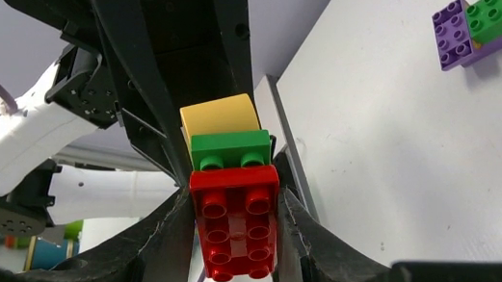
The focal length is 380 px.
If this photo were rotated 90 degrees counterclockwise, would the green brick at x=493, y=15 be below or above the red lego at x=234, y=198?
Answer: above
A graduated filter darkens the photo progressively toward its bottom edge. Which of the red lego at x=234, y=198 or the purple brick at x=455, y=46 gets darkened more?
Answer: the red lego
With pixel rows counted downward from the top edge, which has the larger row number, the purple brick at x=455, y=46 or the red lego at x=234, y=198?
Answer: the red lego
If depth is the z coordinate along the optical axis, pointing away from the lens, is the depth of the green brick at x=493, y=15 lower than that of the red lego at x=234, y=198?
Answer: no
Suppose a sheet of paper hides the photo's left half. Would most of the purple brick at x=455, y=46 be hidden?
Answer: no
If the gripper always grabs whichever remaining object is closest to the camera, would it grab the green brick at x=493, y=15 later than the red lego at x=234, y=198?
Answer: yes
